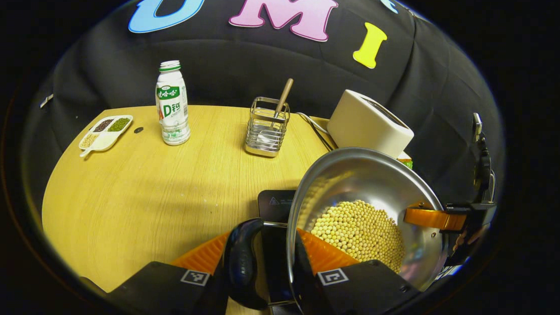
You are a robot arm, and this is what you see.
From where this photo was taken, how far away is the point at [159, 256] in cm?
Answer:
13.2 centimetres
Of the point at [188, 57] and the point at [302, 213], which is a longer way from the camera?
Answer:
the point at [188, 57]
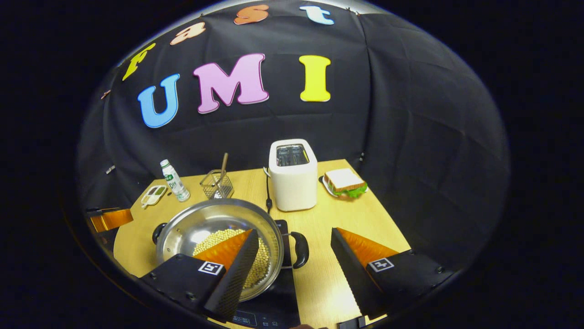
From where this photo was taken, how far away is the point at [308, 121] in cm?
Answer:
73.7 centimetres
Of the point at [251, 186] and the point at [310, 140], which is a longer way from the camera?
Answer:
the point at [310, 140]
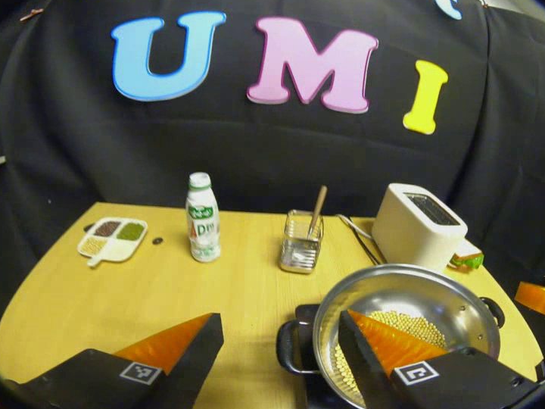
From where this photo was taken, how far away is the point at [464, 272] in cm?
Answer:
47.5 centimetres
Of the point at [388, 123] and the point at [146, 229], which is a longer way from the camera?
Answer:
the point at [388, 123]
